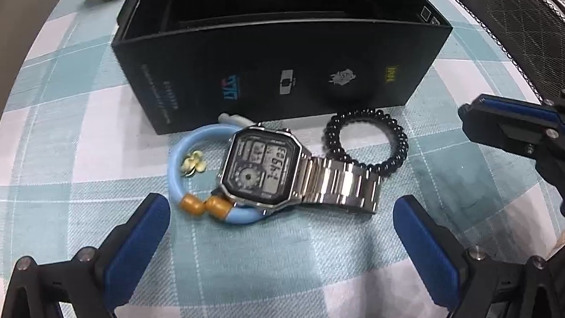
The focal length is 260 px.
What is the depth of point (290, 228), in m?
0.128
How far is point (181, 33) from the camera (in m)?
0.096
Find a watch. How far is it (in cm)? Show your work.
Pixel: (269, 172)
Opposite edges: (227, 154), (376, 207)
Span in pixels = √((376 - 227)² + (207 - 154)²) = 158 px
Physical span ≈ 7.8 cm
Depth = focal length × physical span / span in pixels = 260 × 7.8 / 158 = 12.8 cm
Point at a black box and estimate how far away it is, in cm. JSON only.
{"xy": [262, 30], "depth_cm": 10.4}
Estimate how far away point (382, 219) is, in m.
0.132
